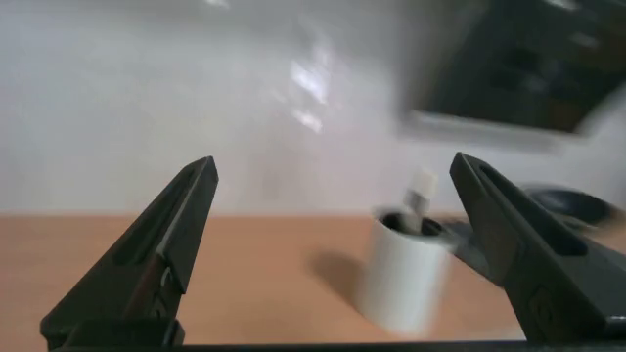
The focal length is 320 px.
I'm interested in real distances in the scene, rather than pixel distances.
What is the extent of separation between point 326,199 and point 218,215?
0.364 m

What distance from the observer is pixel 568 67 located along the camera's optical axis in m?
1.028

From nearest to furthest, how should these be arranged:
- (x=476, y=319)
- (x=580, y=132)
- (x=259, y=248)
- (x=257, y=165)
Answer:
1. (x=476, y=319)
2. (x=259, y=248)
3. (x=257, y=165)
4. (x=580, y=132)

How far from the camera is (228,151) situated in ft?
3.067

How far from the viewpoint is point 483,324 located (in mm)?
651

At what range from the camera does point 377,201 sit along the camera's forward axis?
1.183m

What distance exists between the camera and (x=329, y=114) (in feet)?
3.287

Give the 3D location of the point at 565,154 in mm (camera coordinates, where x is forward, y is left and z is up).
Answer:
(1464, -1185, 109)

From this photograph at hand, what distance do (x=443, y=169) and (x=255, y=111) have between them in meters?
0.727

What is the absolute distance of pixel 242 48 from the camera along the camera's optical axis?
85.0 centimetres

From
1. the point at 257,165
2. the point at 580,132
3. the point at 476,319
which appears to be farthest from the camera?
the point at 580,132

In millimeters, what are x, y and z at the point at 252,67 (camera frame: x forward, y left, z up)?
(876, 164, 305)

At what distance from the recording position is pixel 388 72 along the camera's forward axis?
102.2cm

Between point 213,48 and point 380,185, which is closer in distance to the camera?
point 213,48

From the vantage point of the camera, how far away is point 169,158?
34.85 inches

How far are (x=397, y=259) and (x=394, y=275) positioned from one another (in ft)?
0.103

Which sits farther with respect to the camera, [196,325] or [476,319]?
[476,319]

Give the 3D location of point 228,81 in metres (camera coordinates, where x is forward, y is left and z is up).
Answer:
(0.868, 0.230, 0.265)

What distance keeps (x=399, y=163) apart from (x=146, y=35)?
873 millimetres

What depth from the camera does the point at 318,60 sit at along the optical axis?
3.054 feet

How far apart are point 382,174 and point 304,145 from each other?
32.6cm

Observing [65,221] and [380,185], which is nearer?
[65,221]

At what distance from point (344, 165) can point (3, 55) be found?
913 millimetres
